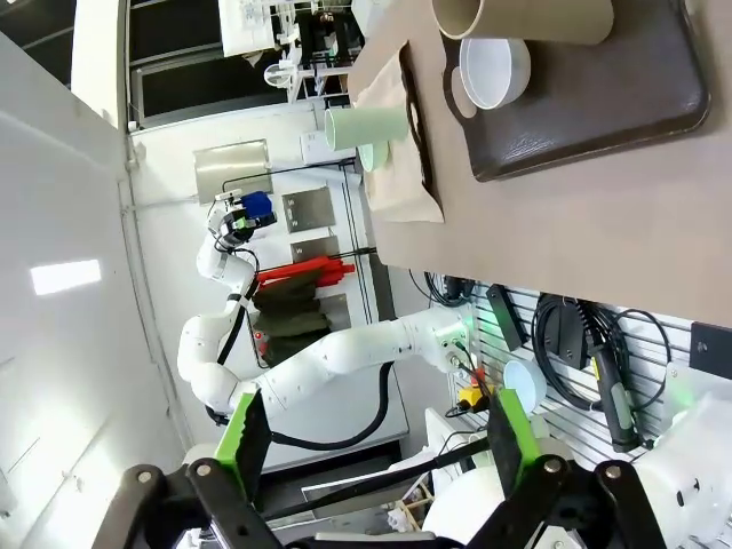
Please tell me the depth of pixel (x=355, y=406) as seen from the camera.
Pixel (x=355, y=406) is at a depth of 4.51 metres.

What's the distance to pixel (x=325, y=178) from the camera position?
The distance between the camera and pixel (x=325, y=178) comes out to 4.45 metres.

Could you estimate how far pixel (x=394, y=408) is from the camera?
Pixel (x=394, y=408) lies at roughly 4.62 metres from the camera.

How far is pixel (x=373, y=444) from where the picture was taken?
Measured from the camera, pixel (x=373, y=444) is 4.54 metres away.

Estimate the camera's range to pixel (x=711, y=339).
The z-distance from the camera to pixel (x=711, y=339) is 0.38 metres.

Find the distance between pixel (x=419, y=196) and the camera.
The depth of pixel (x=419, y=196) is 0.81 metres.

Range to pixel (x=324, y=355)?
Relative to the camera, pixel (x=324, y=355) sits at a depth of 0.99 metres.

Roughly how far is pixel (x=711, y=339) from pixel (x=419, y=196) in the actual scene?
Taking depth into account, pixel (x=711, y=339) and pixel (x=419, y=196) are 0.58 metres apart.

